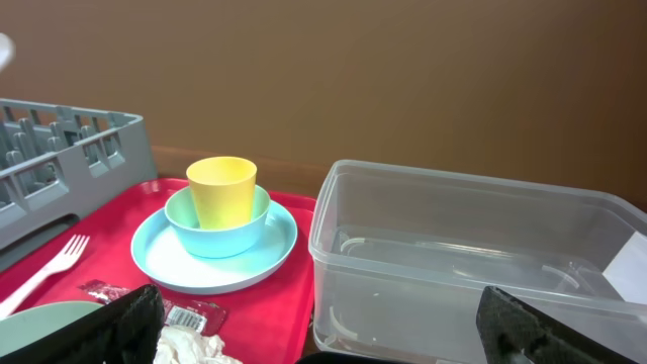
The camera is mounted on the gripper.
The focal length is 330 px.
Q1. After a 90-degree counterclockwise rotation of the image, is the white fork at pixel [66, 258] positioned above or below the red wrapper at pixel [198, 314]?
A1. below

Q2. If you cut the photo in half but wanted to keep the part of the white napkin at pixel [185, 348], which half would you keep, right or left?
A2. left

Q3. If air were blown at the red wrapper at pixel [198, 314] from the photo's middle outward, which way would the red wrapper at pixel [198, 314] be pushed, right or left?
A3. left

